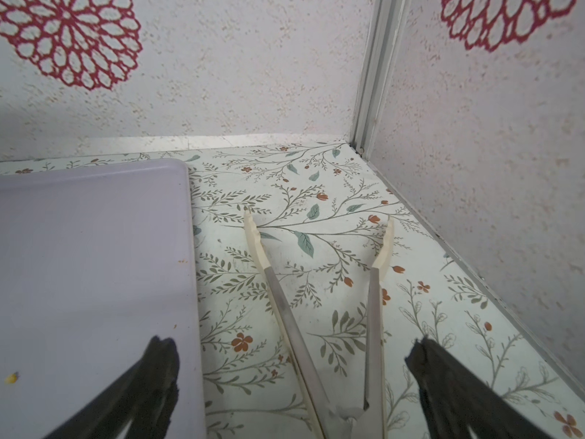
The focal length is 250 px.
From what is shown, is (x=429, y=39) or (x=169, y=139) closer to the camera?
(x=429, y=39)

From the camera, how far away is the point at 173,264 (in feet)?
0.783

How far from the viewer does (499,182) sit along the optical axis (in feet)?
0.892

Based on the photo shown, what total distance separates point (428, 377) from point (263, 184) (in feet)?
0.977

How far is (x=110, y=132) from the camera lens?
1.382 ft

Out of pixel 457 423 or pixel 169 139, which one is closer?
pixel 457 423

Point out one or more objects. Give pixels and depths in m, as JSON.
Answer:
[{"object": "flat lilac tray", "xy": [65, 266], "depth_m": 0.232}]

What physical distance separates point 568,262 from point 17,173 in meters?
0.613

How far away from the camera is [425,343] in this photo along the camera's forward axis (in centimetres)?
9.1

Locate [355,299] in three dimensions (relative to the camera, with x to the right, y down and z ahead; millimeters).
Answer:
(58, 67, 223)

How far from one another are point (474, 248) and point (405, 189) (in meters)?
0.149

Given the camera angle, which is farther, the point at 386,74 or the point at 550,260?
the point at 386,74

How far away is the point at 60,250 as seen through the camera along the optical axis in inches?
9.65

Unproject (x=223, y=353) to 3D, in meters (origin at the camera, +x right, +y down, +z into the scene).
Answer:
(-0.051, 0.093, 0.186)

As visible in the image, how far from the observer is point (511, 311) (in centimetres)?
27.4

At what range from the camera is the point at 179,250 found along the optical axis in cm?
25.2

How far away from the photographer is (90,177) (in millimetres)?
336

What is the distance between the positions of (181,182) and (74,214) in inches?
4.62
